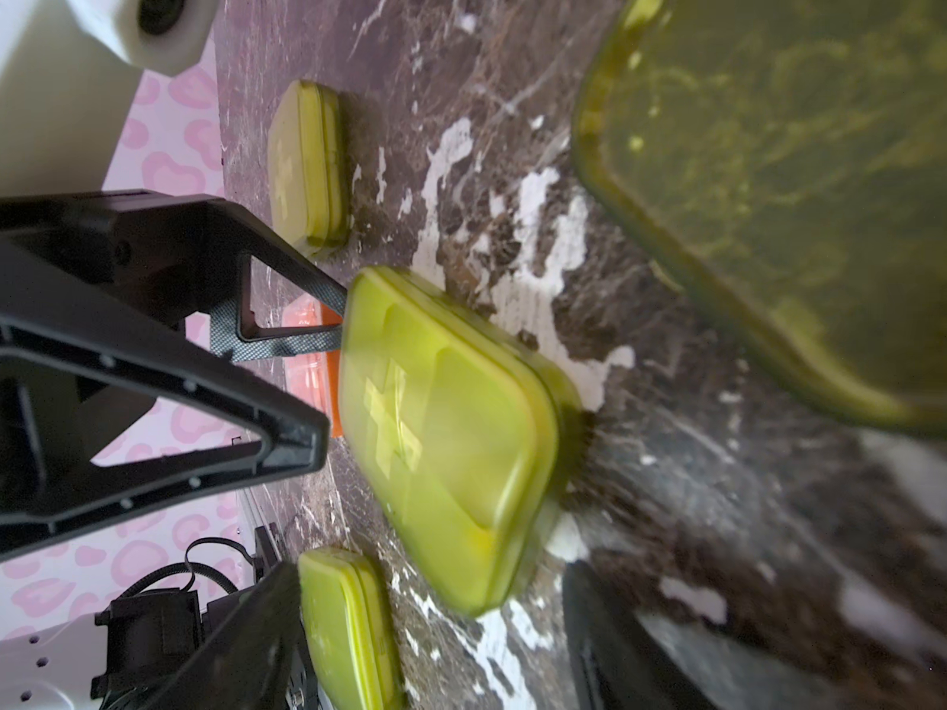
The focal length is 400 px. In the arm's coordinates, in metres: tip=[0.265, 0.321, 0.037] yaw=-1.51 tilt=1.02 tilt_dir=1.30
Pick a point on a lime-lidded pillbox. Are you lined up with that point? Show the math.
Lime-lidded pillbox: at (461, 410)
Going straight down, the gripper lands at: (461, 568)
Offset right in the picture: about -0.003 m
Offset up in the picture: about 0.038 m
Picture right, in the arm's axes = (cos(yaw), sin(yaw)) = (cos(-1.51), sin(-1.51)) = (0.061, -0.998)
Picture up, in the arm's axes = (-sin(yaw), cos(yaw)) = (0.998, 0.061)
Move = offset right * picture right + offset up * picture up = -0.003 * (0.061, -0.998) + 0.038 * (0.998, 0.061) = (0.038, 0.005) m
Target = tip + move = (0.265, 0.321) + (0.038, 0.005) = (0.303, 0.326) m
Distance to move = sqrt(0.038^2 + 0.005^2) = 0.038 m
Lined up (within 0.02 m)? 0.038 >= 0.02, so no
